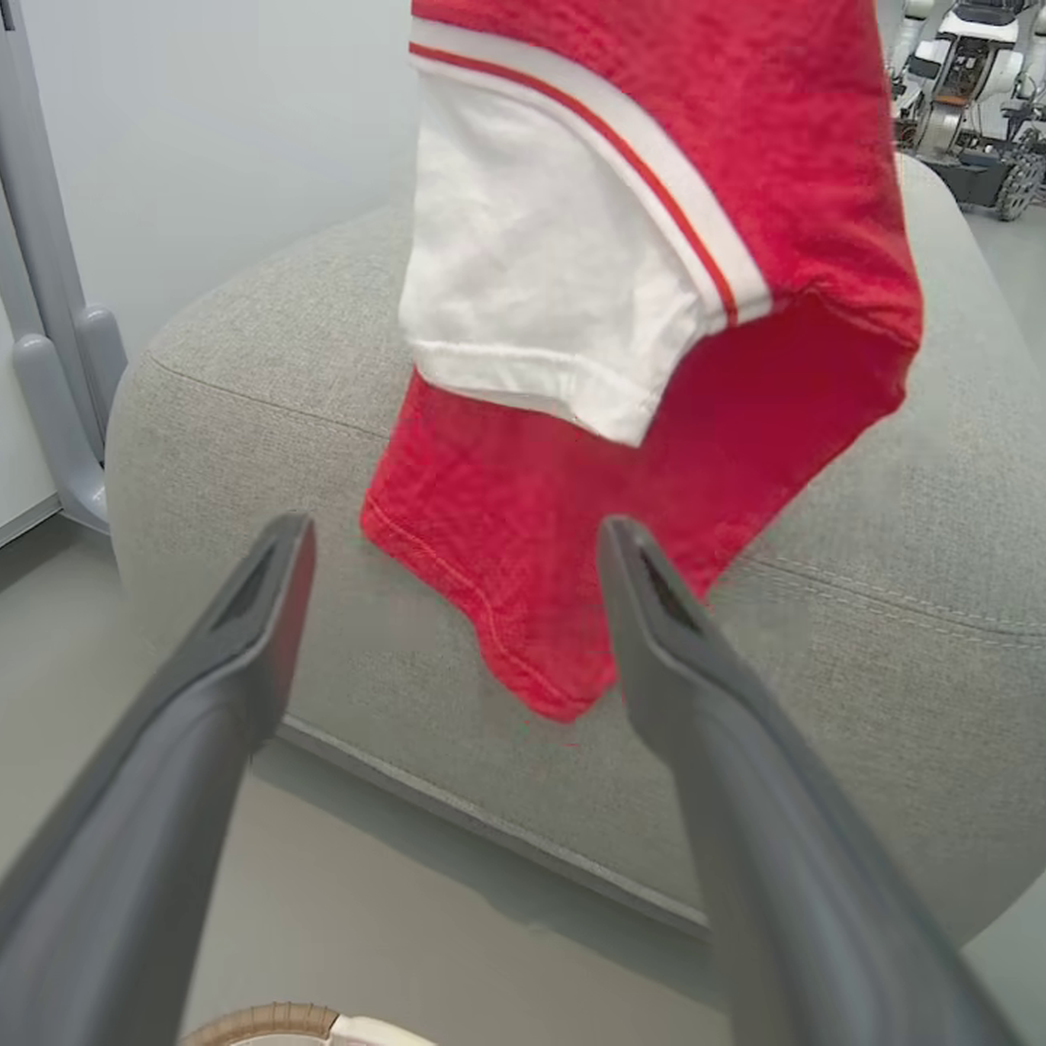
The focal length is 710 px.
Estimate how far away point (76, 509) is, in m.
0.677
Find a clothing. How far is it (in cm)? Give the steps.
Pixel: (658, 310)
Opposite edges: (405, 329), (904, 379)
Size in pixels = sqrt((904 - 405)^2 + (379 - 329)^2) = 501 px
True size ≈ 17.1 cm
Depth = focal length * true size / size in pixels = 710 * 17.1 / 501 = 24.2 cm
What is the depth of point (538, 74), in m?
0.223
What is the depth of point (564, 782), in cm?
35.8
